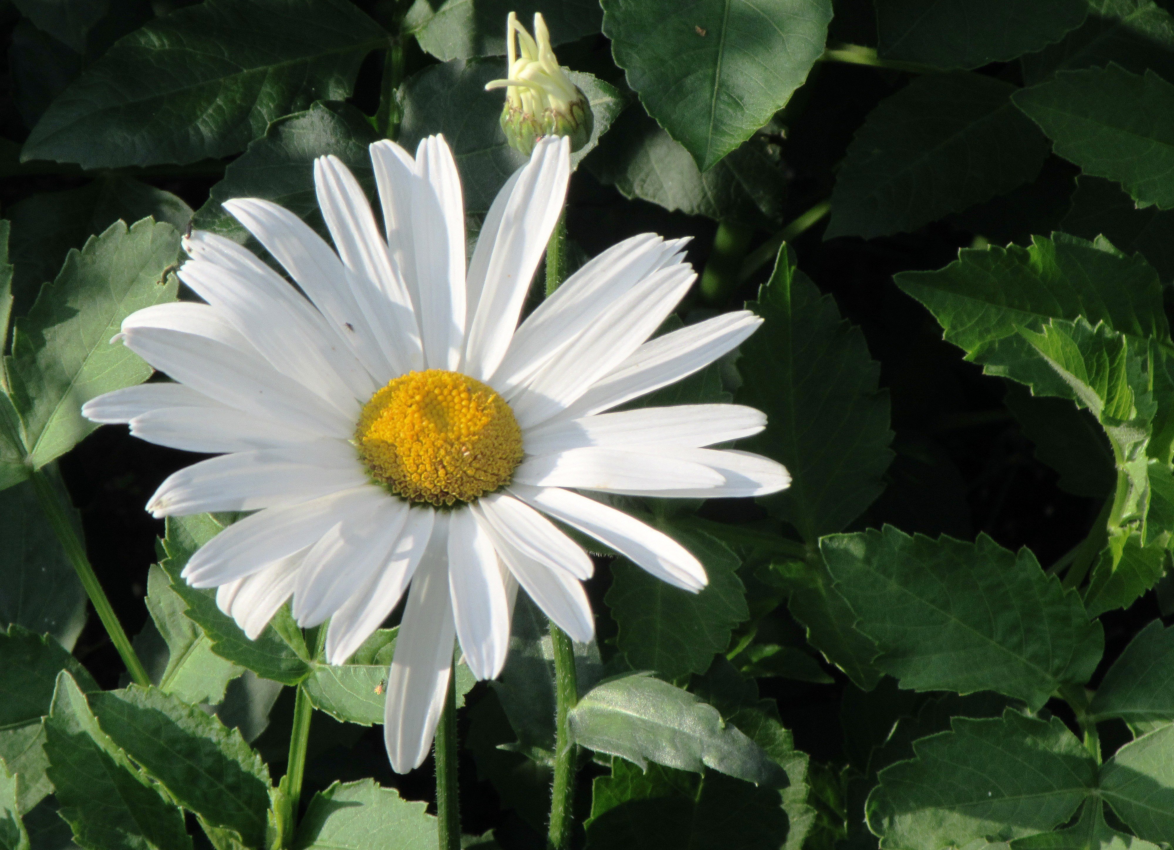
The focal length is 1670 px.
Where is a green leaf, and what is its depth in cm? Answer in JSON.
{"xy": [815, 405], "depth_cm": 23.1}
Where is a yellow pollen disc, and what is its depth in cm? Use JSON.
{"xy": [438, 437], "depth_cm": 19.7}
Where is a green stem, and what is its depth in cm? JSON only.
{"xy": [87, 573], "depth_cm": 22.0}
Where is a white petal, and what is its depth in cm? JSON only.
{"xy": [421, 659], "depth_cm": 18.7}
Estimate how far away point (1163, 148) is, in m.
0.224
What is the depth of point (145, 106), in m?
0.239
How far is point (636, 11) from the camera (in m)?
0.213
